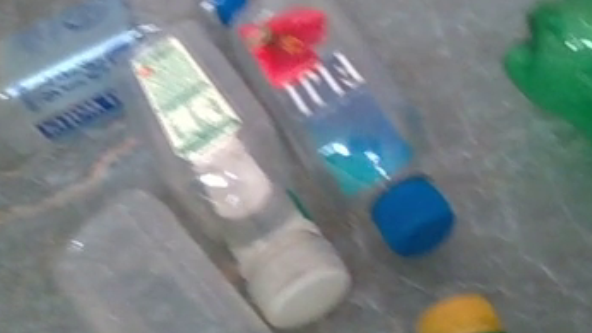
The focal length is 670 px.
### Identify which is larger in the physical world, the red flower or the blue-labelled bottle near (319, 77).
the blue-labelled bottle

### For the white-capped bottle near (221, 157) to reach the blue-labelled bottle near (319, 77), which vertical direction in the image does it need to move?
up

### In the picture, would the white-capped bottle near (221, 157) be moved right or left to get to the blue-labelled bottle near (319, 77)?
right

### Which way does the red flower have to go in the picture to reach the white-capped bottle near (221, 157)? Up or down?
down

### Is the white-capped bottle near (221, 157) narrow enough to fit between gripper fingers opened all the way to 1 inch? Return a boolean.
false

